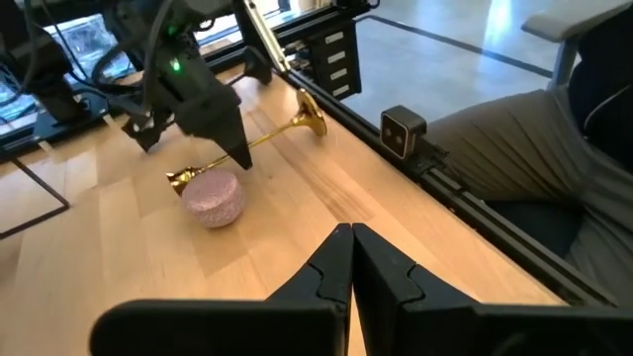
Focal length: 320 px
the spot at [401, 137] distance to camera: 34.3 centimeters
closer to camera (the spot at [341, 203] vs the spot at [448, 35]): the spot at [341, 203]
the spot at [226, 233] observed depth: 35.2 centimeters
